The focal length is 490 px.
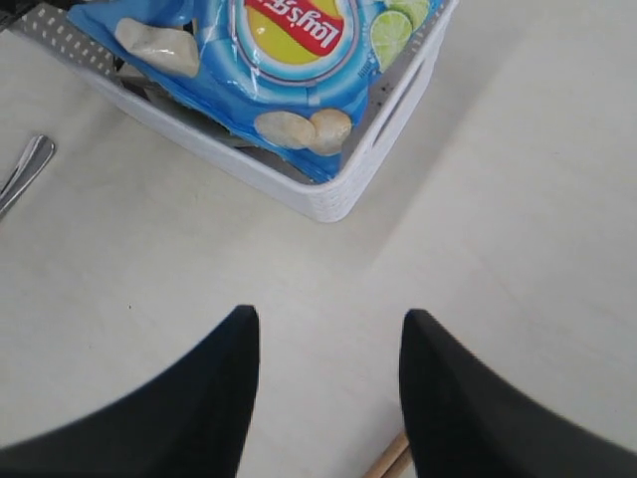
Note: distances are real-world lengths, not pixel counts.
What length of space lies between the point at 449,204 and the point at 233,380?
228mm

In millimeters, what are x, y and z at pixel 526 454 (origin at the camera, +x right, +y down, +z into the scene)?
(26, 29, 61)

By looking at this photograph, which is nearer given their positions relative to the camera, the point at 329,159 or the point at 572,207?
the point at 329,159

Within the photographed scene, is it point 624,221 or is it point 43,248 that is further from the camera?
point 43,248

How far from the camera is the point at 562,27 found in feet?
1.048

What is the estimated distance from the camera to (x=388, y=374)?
27.4 centimetres

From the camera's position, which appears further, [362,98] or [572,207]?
[572,207]

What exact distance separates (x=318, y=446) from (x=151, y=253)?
15.2cm

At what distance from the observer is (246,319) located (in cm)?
10.9

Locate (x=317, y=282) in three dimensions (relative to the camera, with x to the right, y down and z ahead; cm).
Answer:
(0.0, 3.8, 29.2)

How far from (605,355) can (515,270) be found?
0.062 meters

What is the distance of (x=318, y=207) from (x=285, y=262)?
53mm

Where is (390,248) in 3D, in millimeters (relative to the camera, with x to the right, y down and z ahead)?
(44, 18, 293)

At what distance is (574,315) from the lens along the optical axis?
10.68 inches

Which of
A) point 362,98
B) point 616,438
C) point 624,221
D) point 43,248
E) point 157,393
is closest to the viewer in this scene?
point 157,393

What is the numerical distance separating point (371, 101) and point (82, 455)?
0.645 ft

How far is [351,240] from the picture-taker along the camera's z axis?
0.297 meters

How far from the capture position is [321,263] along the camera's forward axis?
0.969 feet

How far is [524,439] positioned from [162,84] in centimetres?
18.4

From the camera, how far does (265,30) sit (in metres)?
0.194

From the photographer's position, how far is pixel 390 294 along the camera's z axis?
0.937 ft

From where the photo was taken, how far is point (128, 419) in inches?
2.68

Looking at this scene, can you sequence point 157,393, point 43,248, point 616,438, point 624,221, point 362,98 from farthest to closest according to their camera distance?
1. point 43,248
2. point 624,221
3. point 616,438
4. point 362,98
5. point 157,393
